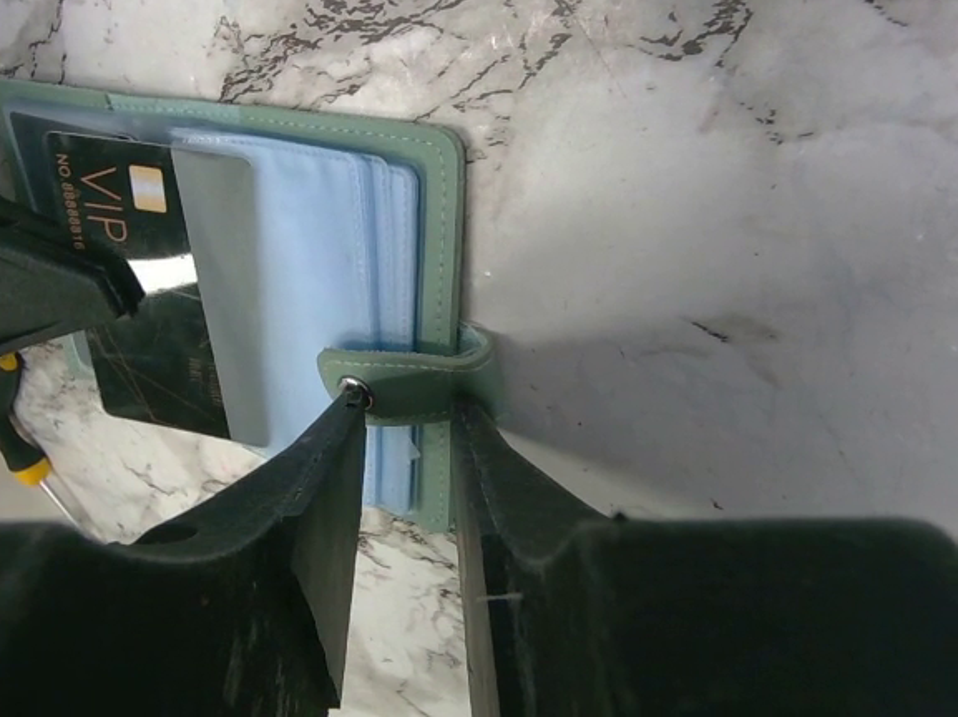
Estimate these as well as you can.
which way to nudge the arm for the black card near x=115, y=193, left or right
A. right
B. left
B
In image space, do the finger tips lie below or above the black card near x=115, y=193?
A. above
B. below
B
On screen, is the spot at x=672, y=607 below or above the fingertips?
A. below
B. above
A
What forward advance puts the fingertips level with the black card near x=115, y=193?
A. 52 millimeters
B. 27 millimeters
A
